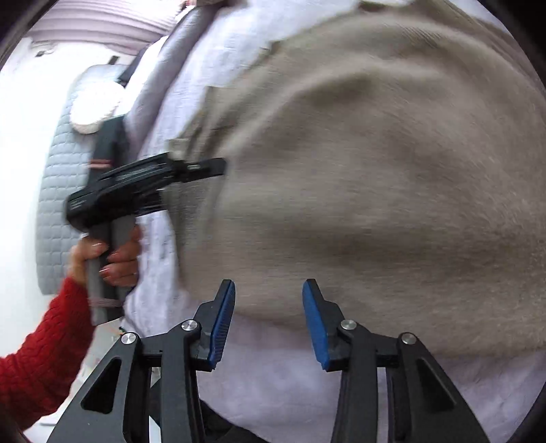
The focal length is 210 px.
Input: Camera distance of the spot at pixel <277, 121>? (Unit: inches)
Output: The depth is 6.8 in.
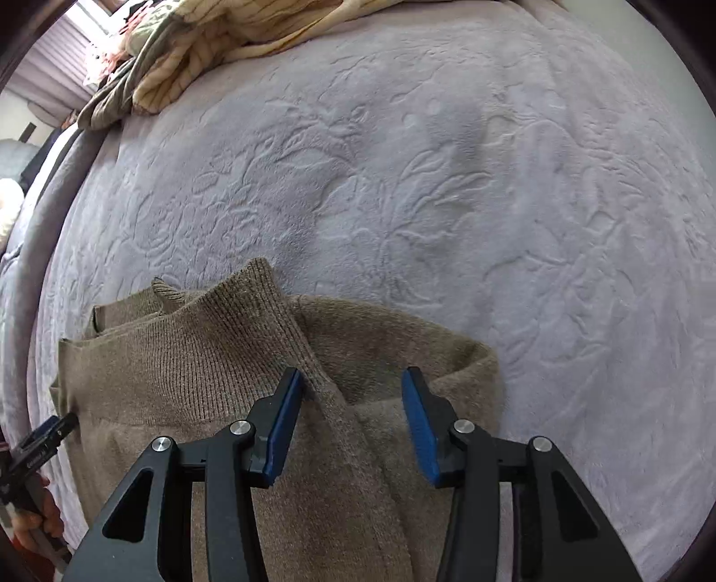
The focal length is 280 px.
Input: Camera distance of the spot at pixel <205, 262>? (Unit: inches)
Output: The depth is 6.1 in.
